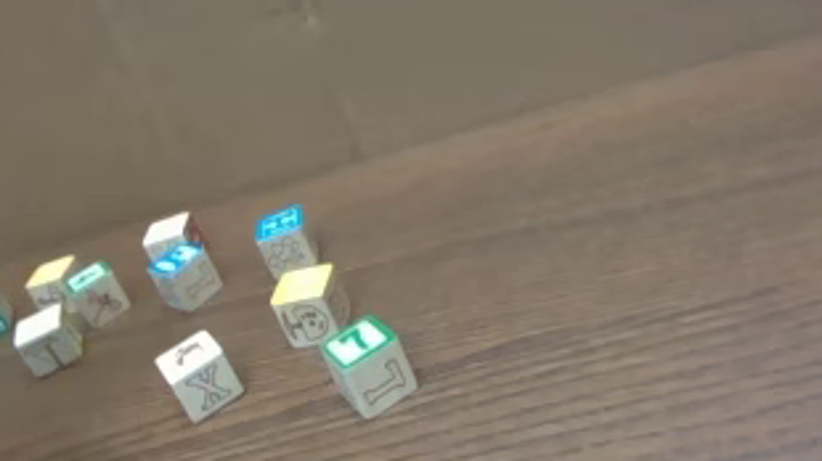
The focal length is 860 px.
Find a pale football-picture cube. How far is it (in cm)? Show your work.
Position in the image: (194, 364)
Endpoints: (180, 342), (218, 406)
Size in pixels = √((218 - 180)² + (406 - 342)²) = 74 px
Real size ≈ 3.8 cm
Depth = focal length · real size / size in pixels = 860 · 3.8 / 74 = 44.2 cm
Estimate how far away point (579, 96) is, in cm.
60.1
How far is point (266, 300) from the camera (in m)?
0.524
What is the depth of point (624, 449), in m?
0.324
